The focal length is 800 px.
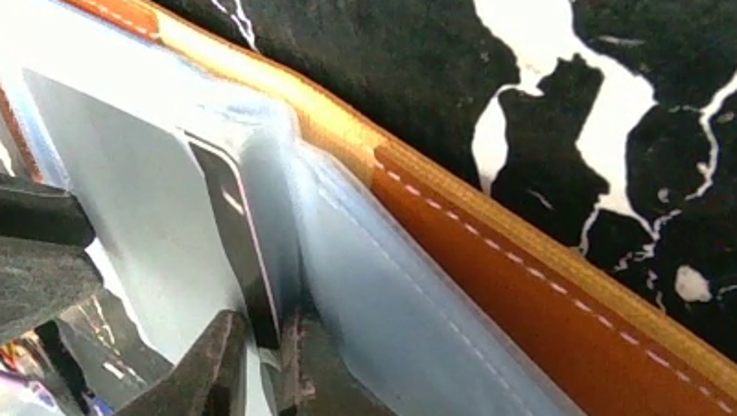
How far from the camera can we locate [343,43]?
4.02 inches

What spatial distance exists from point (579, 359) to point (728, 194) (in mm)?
28

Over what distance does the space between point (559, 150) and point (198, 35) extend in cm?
5.6

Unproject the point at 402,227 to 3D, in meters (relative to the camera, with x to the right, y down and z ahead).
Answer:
(0.004, 0.003, 0.106)

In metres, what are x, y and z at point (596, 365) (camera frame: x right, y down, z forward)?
(0.027, 0.019, 0.096)

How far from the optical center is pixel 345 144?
10.5 centimetres

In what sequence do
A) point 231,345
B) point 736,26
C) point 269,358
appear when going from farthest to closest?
point 269,358 > point 231,345 > point 736,26

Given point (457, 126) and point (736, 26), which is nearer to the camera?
point (736, 26)

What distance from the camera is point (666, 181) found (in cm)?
8.4

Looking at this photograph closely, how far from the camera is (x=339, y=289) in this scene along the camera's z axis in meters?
0.120

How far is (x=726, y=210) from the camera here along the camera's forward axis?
0.081 m

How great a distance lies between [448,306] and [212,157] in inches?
1.59

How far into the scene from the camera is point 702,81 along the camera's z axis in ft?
0.245

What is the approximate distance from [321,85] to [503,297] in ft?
0.123

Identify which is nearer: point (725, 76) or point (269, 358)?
point (725, 76)

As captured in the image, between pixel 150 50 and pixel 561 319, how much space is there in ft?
0.231

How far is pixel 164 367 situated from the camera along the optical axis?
240 mm

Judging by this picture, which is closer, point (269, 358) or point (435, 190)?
point (435, 190)

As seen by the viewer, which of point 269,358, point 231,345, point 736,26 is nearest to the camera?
point 736,26

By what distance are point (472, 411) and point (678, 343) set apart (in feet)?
0.096

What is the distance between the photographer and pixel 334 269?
0.118 meters

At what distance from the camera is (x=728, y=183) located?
0.079 m

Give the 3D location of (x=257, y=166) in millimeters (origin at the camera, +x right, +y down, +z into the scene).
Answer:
(-16, -6, 112)
